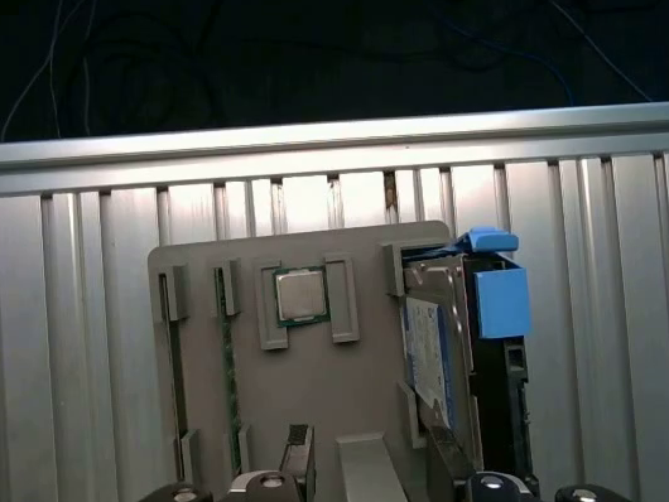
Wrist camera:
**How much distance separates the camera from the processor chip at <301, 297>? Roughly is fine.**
Around 33 cm.

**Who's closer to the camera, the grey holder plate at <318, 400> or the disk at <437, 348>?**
The disk.

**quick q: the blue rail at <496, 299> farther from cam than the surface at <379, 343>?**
No.

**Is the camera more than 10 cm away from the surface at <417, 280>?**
Yes.

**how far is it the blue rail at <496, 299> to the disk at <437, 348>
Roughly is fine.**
Around 6 cm.

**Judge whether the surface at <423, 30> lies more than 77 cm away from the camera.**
Yes.

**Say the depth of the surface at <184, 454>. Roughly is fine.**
Around 32 cm.

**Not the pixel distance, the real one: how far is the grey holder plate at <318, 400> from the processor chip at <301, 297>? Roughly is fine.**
Around 7 cm.

